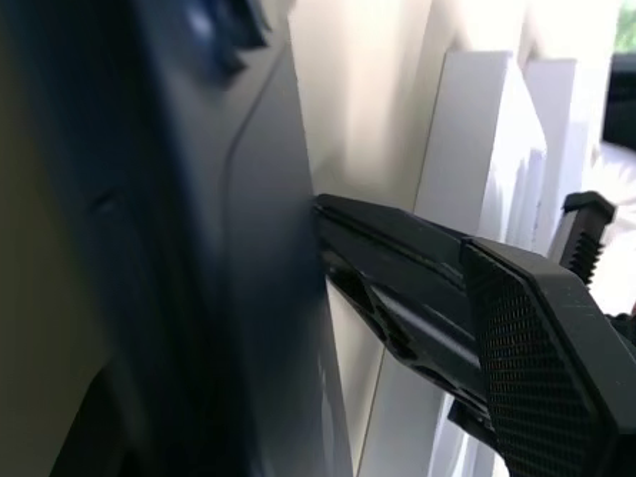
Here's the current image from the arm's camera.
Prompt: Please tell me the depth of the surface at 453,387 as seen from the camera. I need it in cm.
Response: 12.0 cm.

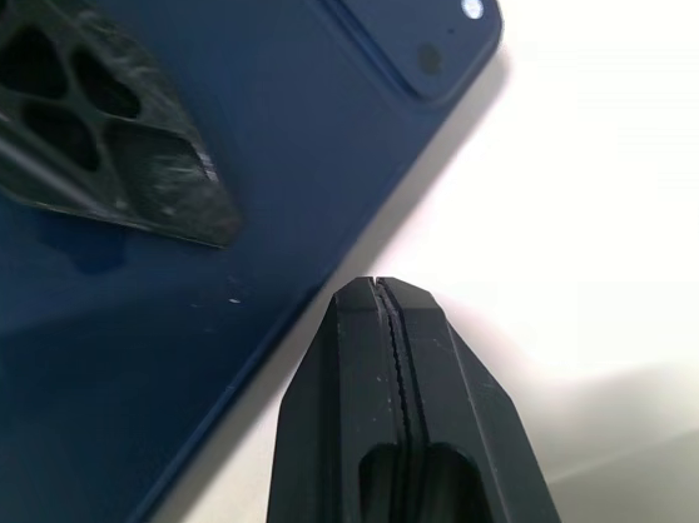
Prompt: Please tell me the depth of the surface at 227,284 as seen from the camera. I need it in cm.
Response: 8.5 cm.

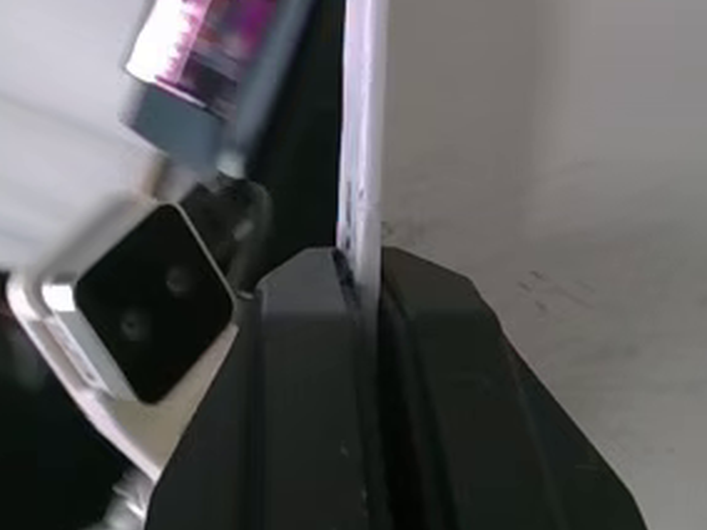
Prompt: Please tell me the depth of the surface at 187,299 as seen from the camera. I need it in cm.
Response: 25.2 cm.

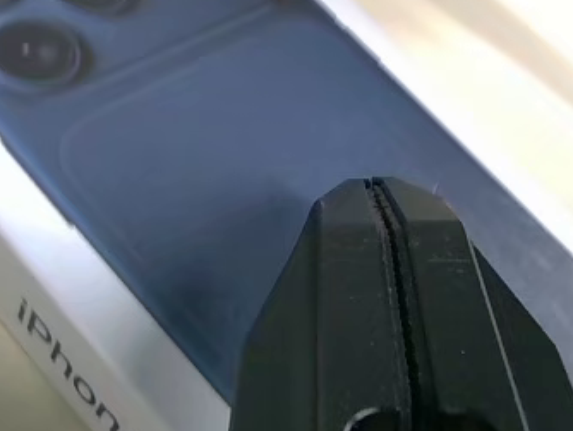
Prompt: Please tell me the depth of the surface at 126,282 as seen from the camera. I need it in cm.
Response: 9.7 cm.

